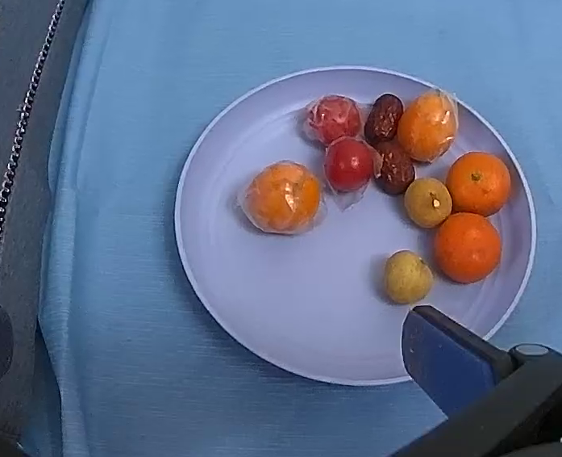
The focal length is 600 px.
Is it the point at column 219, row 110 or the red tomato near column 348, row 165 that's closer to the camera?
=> The red tomato near column 348, row 165
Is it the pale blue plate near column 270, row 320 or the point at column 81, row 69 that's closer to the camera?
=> The pale blue plate near column 270, row 320
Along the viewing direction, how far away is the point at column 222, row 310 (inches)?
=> Around 11.6 in
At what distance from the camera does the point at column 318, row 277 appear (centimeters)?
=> Around 31.7 cm
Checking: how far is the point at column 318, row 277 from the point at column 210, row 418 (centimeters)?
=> Around 9.2 cm
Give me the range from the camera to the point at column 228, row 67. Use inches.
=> Around 15.5 in
